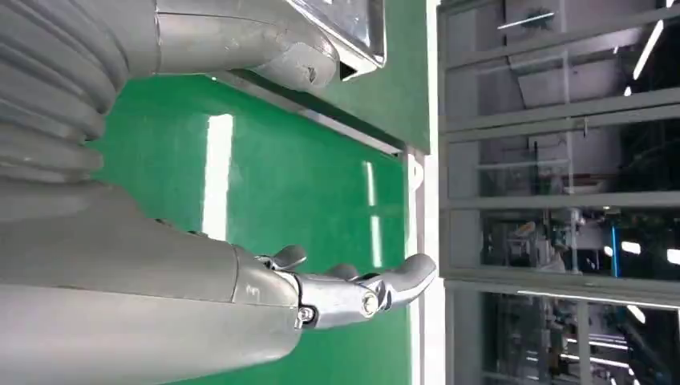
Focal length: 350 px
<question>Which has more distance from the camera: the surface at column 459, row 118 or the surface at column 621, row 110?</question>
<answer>The surface at column 459, row 118</answer>
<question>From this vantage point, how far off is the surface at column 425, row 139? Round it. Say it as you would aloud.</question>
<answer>Seventy-five centimetres</answer>
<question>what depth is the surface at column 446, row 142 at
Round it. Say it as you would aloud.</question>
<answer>Two hundred seventy-two centimetres</answer>
